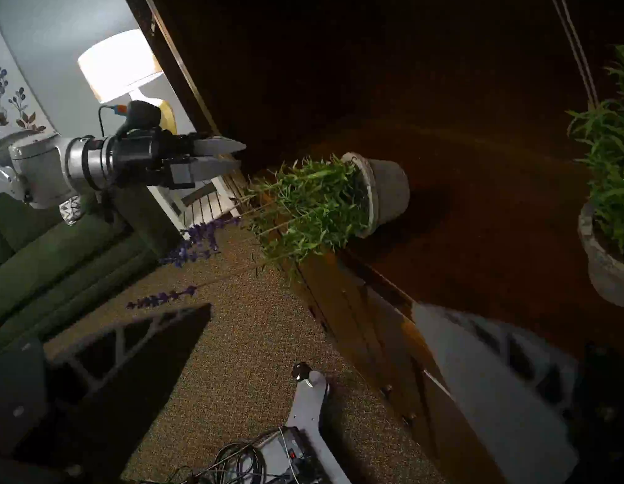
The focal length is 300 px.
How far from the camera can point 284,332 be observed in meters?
1.27

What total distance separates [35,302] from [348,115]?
7.458 feet

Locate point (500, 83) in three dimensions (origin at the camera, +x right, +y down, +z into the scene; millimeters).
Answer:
(249, -207, 356)

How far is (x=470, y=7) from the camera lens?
0.32 meters

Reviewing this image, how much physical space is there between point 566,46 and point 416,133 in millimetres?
290

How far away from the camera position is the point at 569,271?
23.9cm

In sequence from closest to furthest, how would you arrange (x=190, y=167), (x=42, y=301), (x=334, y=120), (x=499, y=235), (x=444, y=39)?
1. (x=499, y=235)
2. (x=190, y=167)
3. (x=444, y=39)
4. (x=334, y=120)
5. (x=42, y=301)

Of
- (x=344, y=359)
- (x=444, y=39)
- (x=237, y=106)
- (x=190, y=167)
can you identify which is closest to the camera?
(x=190, y=167)

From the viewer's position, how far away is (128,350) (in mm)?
73

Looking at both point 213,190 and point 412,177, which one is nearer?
point 412,177

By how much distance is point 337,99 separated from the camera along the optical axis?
68.8 cm

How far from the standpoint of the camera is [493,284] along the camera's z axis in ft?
0.86

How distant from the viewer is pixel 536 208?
0.996ft

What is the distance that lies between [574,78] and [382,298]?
0.32 metres

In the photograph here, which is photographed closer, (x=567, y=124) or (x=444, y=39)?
(x=567, y=124)

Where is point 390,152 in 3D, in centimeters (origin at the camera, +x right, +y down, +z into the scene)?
(13.6, -15.3, 50.8)

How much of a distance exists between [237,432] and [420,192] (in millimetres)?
1036

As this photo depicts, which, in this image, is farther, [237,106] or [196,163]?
[237,106]

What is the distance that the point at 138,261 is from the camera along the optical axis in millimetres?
1931

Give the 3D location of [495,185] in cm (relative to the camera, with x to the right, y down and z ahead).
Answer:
(22.8, -6.9, 35.6)

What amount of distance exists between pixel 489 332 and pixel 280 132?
2.102 feet

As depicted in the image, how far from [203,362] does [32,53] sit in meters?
2.61

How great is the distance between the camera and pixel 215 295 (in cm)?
161.4
